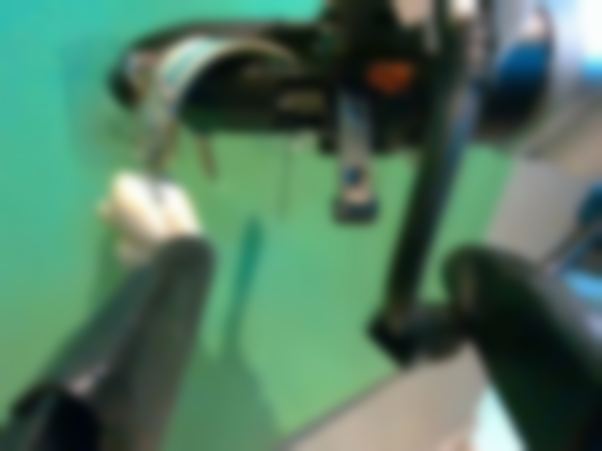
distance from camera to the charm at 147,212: 12.4 cm
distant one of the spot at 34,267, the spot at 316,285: the spot at 316,285
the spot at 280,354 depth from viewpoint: 34.2 cm
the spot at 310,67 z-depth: 12.5 cm
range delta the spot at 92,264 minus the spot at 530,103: 8.2 cm
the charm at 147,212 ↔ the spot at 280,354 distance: 25.1 cm
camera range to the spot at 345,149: 11.2 cm
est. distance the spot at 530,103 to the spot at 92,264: 20.6 cm
